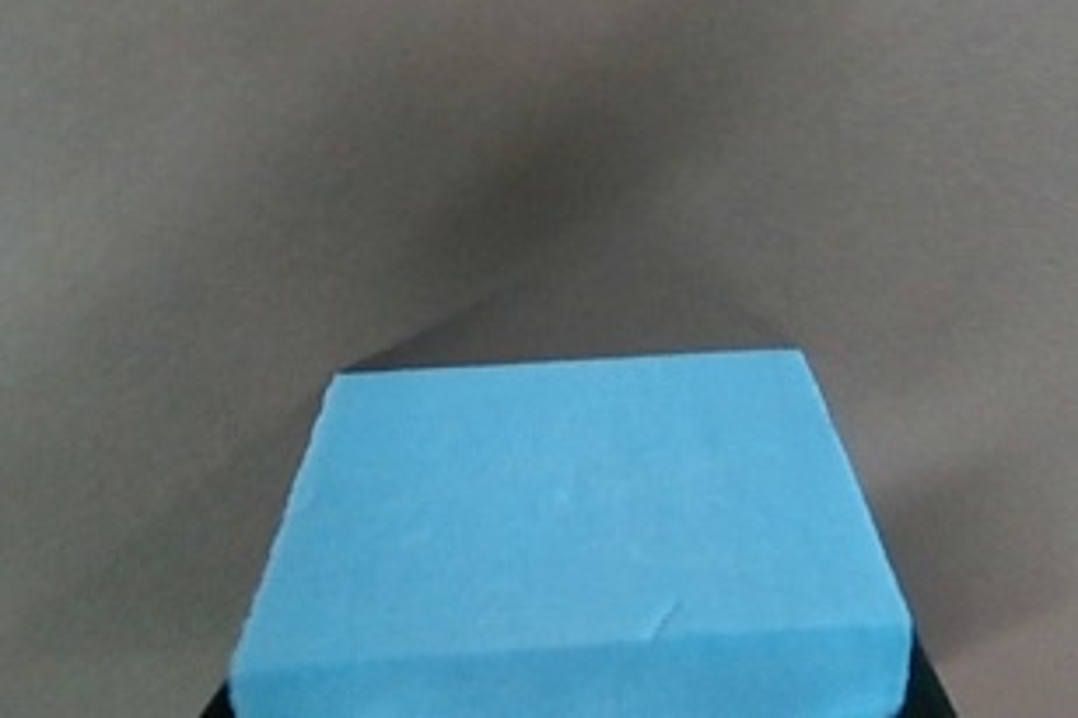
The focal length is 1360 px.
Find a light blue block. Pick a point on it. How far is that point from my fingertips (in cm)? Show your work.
Where the fingertips would meet: at (591, 656), depth ~ 16.4 cm
Light blue block: at (568, 681), depth ~ 12.0 cm
Ahead = object depth - fingertip depth = 12.0 - 16.4 = -4.4 cm
Right of the fingertips ~ 0.1 cm
Down from the fingertips ~ -1.4 cm
Straight-line distance = sqrt(ahead**2 + right**2 + down**2) = sqrt((-4.4)**2 + 0.1**2 + (-1.4)**2) = 4.6 cm
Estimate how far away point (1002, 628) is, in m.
0.19
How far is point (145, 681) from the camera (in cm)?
18.1
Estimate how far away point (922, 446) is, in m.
0.18
